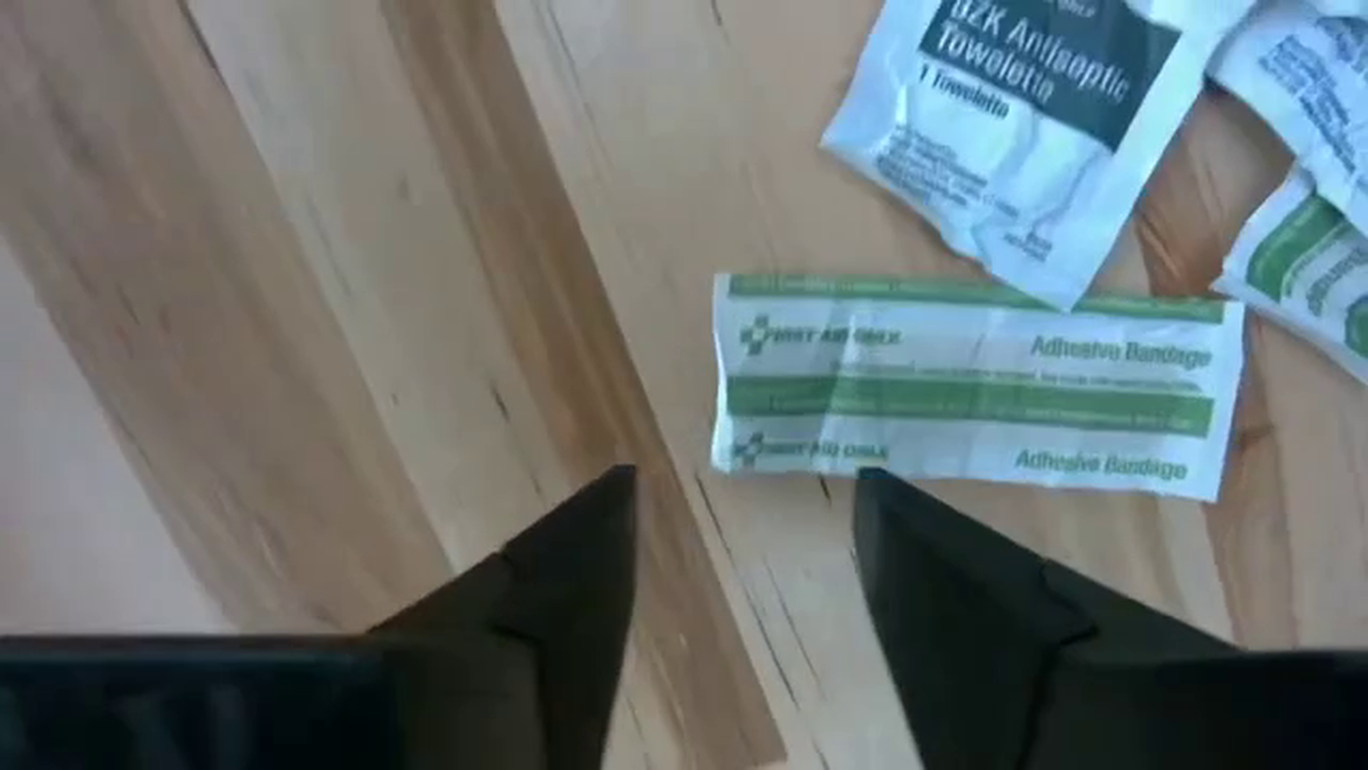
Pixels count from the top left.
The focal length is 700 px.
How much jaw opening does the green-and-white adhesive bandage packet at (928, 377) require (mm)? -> Around 33 millimeters, I'd say.
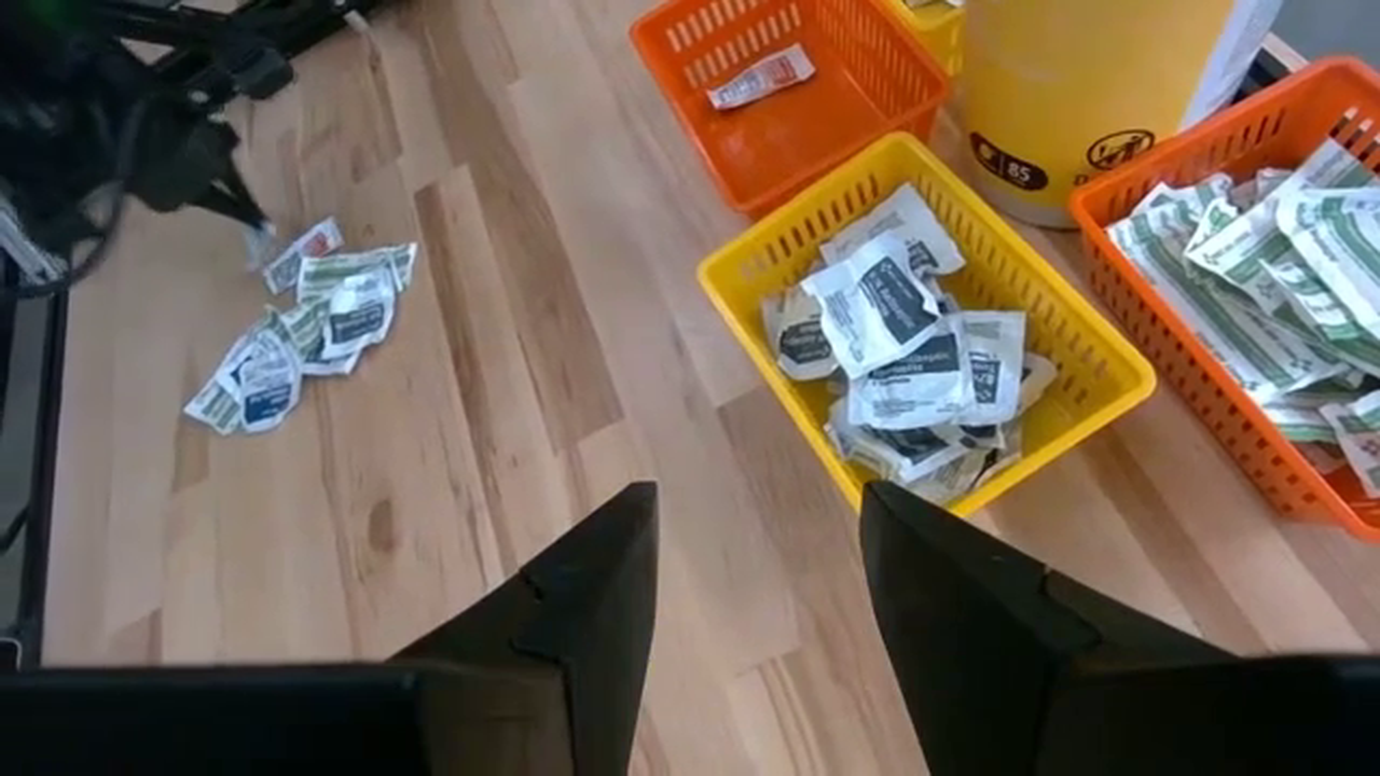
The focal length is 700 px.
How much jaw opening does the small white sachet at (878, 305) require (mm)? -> Around 46 millimeters, I'd say.
